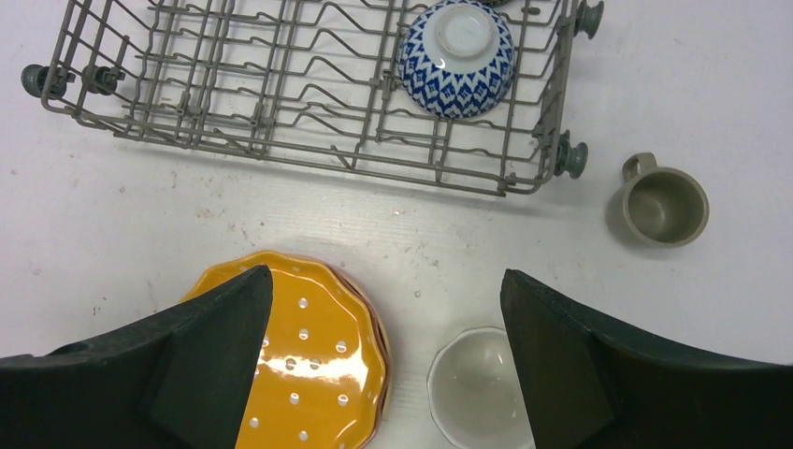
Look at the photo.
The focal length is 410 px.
What translation, in millimeters, carries the fingertip point onto the grey mug? Express it along the camera axes: x right, y forward, z up.
Answer: (245, 217, 33)
